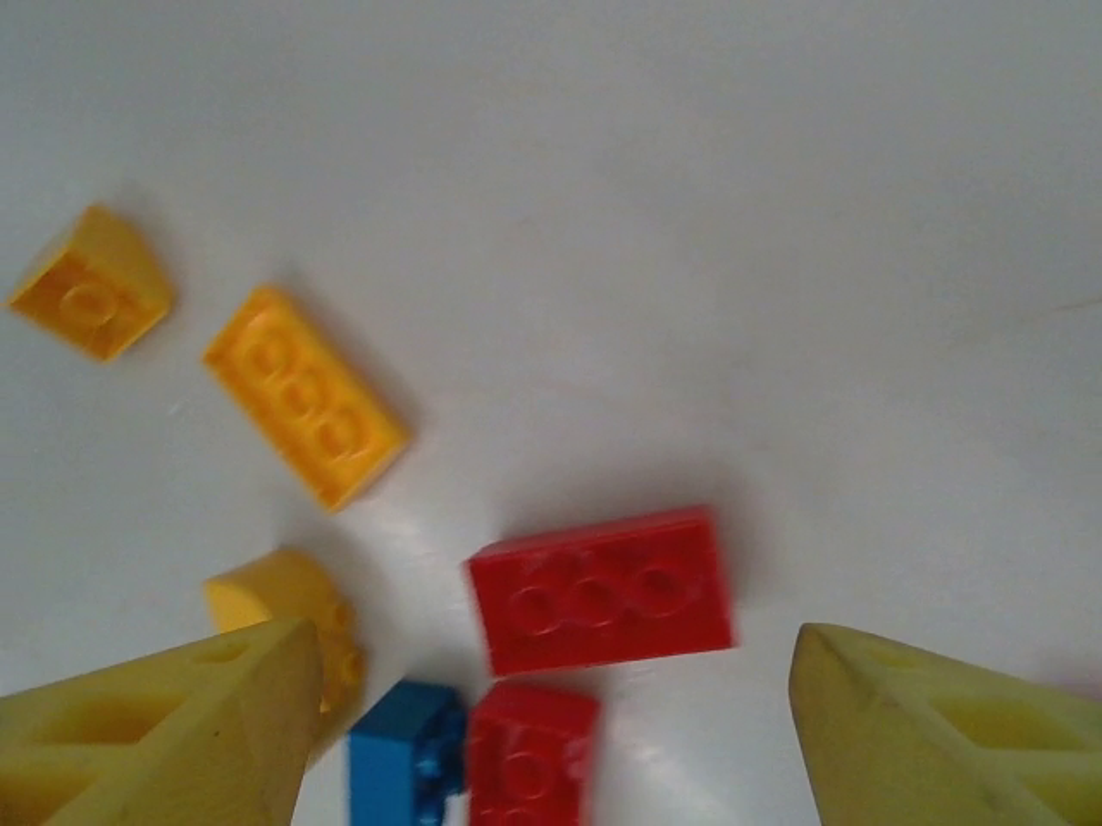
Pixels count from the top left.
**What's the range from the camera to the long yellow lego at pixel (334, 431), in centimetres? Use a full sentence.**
The long yellow lego at pixel (334, 431) lies at roughly 19.7 centimetres from the camera.

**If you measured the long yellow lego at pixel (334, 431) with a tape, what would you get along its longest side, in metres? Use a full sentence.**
The true length of the long yellow lego at pixel (334, 431), not its pixel size, is 0.065 metres.

